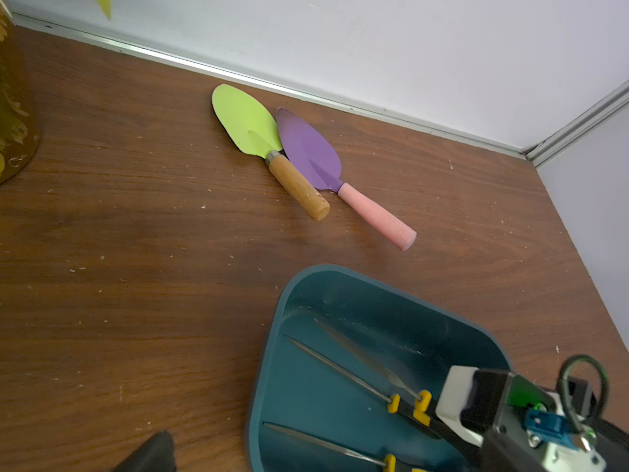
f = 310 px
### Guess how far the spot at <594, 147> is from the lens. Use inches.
24.5 in

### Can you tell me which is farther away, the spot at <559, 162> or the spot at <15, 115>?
The spot at <559, 162>

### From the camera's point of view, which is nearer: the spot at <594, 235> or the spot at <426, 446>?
The spot at <426, 446>

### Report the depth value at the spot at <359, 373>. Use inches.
11.4 in

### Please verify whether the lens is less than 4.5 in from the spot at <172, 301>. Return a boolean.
False

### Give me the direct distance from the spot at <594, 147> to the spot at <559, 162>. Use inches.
2.3 in

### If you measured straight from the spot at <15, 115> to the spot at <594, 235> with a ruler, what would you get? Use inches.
33.6 in

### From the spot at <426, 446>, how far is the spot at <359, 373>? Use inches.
3.6 in

